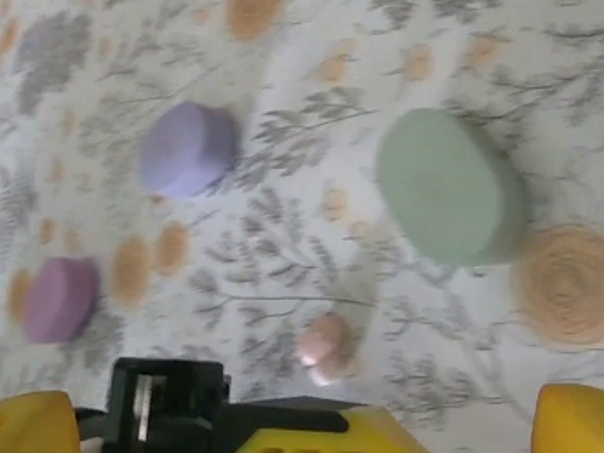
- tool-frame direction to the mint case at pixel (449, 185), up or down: down
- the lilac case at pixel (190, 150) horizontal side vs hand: left
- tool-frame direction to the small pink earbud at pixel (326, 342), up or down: down
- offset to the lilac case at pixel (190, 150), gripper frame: left 2.0 in / down 2.5 in / forward 9.3 in
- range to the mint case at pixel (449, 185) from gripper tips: 5.7 in
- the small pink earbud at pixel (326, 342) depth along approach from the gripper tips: 5.8 in
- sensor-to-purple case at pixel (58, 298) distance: 15.9 in
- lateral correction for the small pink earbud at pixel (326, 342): right
